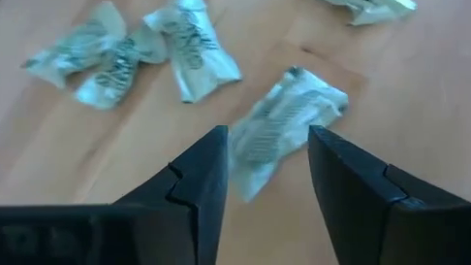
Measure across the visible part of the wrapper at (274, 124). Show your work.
Real size ≈ 2.5 cm
Opposite edges: (255, 104), (297, 150)
Size in pixels = √((297 - 255)² + (150 - 104)²) = 62 px
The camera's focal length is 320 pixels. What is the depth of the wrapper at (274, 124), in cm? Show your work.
Depth = focal length × real size / size in pixels = 320 × 2.5 / 62 = 12.9 cm
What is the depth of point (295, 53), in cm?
14.3
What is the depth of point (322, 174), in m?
0.09
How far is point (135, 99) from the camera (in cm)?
15.5
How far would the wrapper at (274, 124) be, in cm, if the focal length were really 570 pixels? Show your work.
Depth = focal length × real size / size in pixels = 570 × 2.5 / 62 = 23.0 cm
